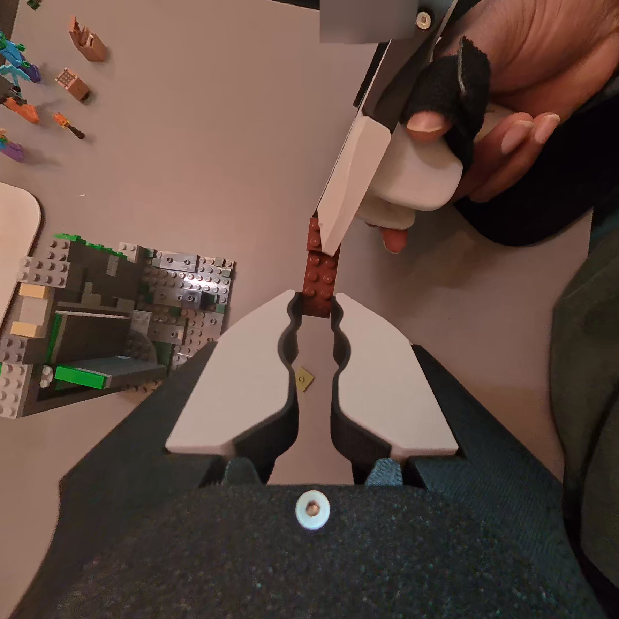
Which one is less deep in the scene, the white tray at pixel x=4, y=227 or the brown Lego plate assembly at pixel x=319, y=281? the brown Lego plate assembly
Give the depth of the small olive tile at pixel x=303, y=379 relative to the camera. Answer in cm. 23.7 centimeters
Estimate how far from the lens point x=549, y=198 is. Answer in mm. 221 millimeters
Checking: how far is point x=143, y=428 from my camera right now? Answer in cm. 6.7 centimeters
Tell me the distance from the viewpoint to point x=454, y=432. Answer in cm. 6.5 centimeters
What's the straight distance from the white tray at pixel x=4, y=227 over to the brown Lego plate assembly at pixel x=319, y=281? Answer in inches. 12.7 inches
